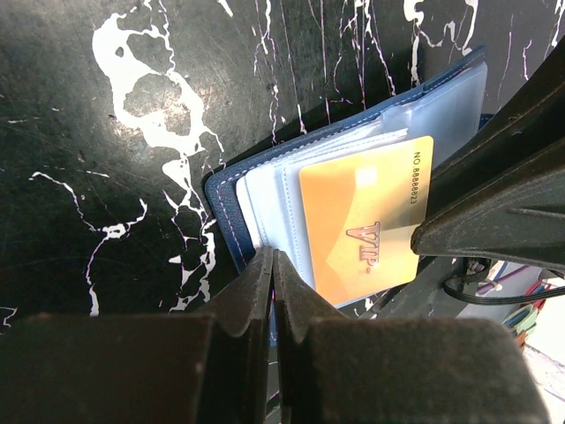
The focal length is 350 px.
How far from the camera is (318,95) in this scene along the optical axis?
139 millimetres

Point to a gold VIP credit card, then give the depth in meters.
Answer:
(366,221), 0.144 meters

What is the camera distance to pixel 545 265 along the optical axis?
0.138 metres

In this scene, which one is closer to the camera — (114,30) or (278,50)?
(114,30)

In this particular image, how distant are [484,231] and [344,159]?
0.209 ft

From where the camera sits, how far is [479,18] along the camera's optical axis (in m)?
0.190

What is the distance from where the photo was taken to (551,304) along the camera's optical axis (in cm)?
65.8

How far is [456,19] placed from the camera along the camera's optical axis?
6.99 inches

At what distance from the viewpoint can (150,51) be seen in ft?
0.314

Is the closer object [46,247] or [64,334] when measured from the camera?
[64,334]

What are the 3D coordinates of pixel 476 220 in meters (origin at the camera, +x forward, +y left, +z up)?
(0.132, -0.077, -0.002)

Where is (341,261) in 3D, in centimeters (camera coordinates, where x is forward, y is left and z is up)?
(15.7, -3.0, -2.1)

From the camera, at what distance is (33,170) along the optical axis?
89mm

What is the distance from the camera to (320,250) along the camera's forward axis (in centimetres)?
15.1

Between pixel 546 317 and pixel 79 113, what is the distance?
83.1cm

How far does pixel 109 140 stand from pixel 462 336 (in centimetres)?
9.8

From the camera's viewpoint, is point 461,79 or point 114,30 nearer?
point 114,30
